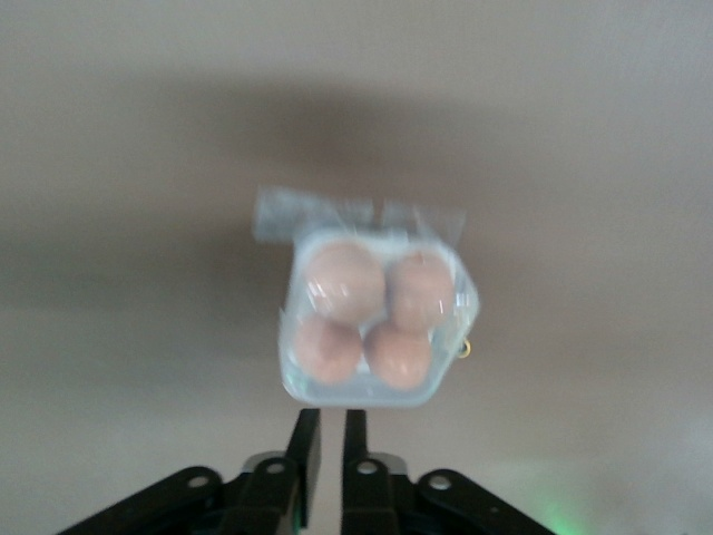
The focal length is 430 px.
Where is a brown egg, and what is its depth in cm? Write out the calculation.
Pixel: (397, 353)
Edges: (364, 347), (429, 366)
Span in pixels = sqrt((429 - 364)^2 + (366 - 347)^2) = 68 px
Actual span ≈ 4.1 cm
Depth = focal length * actual span / span in pixels = 430 * 4.1 / 68 = 25.9 cm
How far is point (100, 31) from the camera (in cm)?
17.9
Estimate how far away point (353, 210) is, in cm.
24.9
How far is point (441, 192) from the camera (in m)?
0.255
